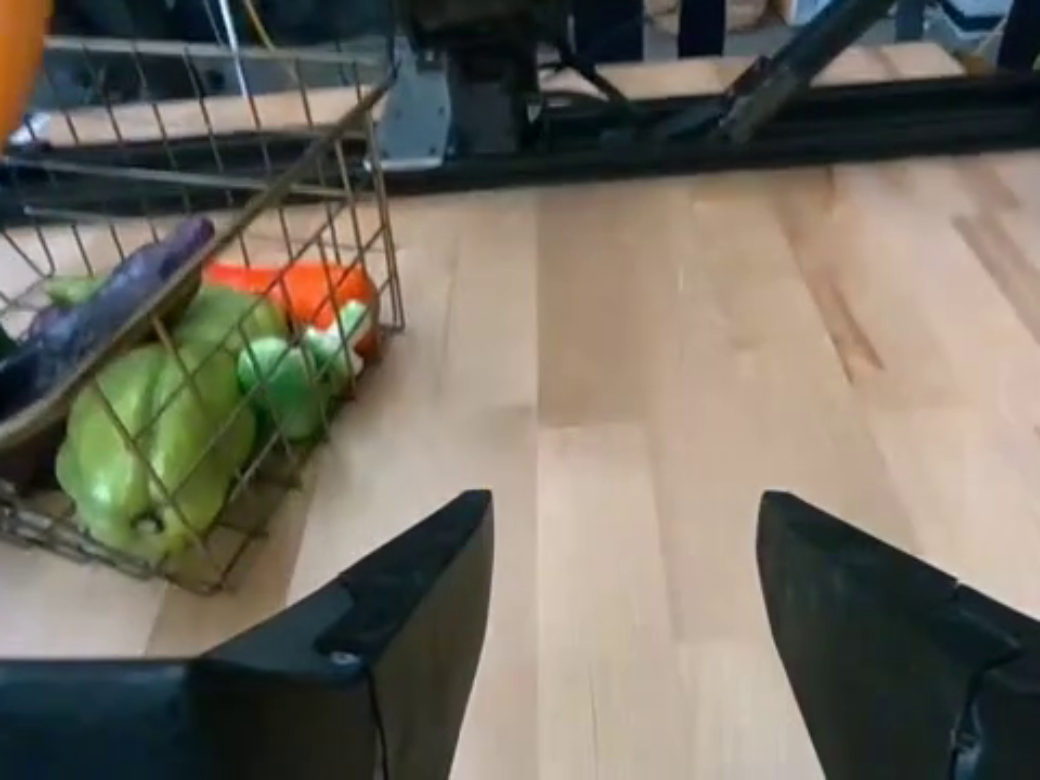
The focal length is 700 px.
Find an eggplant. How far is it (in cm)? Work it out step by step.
Pixel: (70, 334)
Opposite edges: (7, 388), (210, 219)
Size in pixels = √((210 − 7)² + (388 − 219)²) = 264 px
True size ≈ 10.4 cm
Depth = focal length × true size ÷ size in pixels = 700 × 10.4 ÷ 264 = 27.6 cm
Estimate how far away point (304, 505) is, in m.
0.286
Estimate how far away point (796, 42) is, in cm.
40.3
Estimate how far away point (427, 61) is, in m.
0.511
